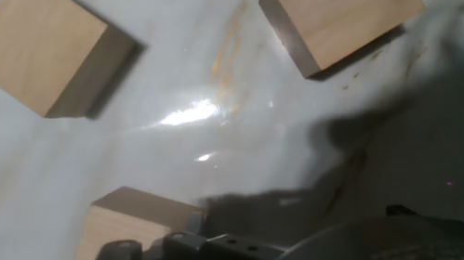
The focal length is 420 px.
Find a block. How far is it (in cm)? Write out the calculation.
Location: (45, 49)
Opposite edges: (16, 98), (78, 6)
Size in pixels = √((78 − 16)² + (98 − 6)²) = 111 px
True size ≈ 5.9 cm
Distance = focal length × true size ÷ size in pixels = 420 × 5.9 ÷ 111 = 22.3 cm
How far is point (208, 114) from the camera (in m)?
0.278
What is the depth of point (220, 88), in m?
0.277
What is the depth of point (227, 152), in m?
0.277
